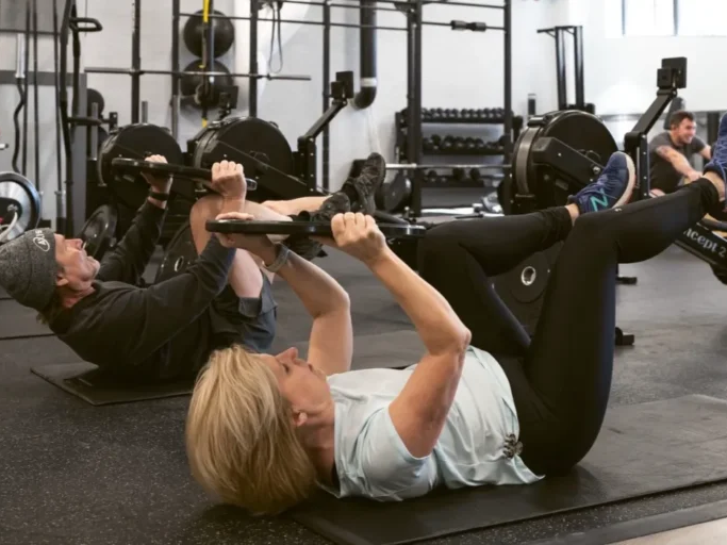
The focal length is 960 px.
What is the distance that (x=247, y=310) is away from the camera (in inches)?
118

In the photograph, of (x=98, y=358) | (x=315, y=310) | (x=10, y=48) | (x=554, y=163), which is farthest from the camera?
(x=10, y=48)

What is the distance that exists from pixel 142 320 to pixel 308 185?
9.28ft

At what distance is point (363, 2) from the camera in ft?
28.8

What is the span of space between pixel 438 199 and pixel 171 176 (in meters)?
7.13

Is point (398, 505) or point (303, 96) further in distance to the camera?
point (303, 96)

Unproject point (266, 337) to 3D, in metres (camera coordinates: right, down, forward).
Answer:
(-0.31, 0.21, 3.09)

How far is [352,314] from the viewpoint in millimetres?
4790

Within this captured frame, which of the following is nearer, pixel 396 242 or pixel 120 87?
pixel 396 242

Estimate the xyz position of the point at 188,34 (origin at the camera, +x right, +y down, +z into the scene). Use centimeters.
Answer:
(-152, -207, 839)

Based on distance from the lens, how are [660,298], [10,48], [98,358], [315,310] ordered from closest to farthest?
[315,310] < [98,358] < [660,298] < [10,48]

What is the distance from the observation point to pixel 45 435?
254 centimetres

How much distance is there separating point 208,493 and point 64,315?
2.76ft

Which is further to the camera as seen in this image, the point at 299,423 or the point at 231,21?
the point at 231,21

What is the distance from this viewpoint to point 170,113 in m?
8.63

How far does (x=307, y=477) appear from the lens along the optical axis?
1.76 meters

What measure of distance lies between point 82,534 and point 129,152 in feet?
12.4

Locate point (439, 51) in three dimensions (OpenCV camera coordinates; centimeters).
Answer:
(81, -237, 1029)

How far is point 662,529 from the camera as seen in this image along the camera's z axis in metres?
1.72

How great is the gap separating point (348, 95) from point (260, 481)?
4.17 meters

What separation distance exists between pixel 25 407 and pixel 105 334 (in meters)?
0.47

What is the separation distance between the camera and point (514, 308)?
12.2 feet

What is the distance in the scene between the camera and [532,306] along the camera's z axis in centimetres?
371
